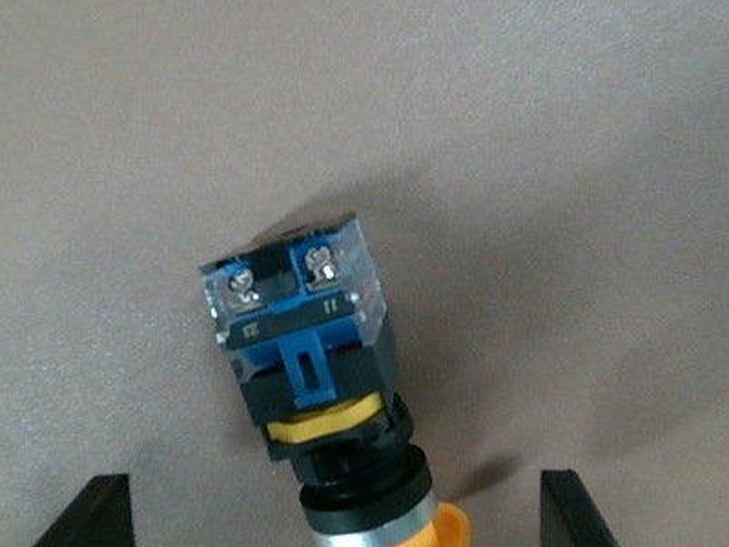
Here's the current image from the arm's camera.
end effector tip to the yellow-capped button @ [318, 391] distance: 3.7 cm
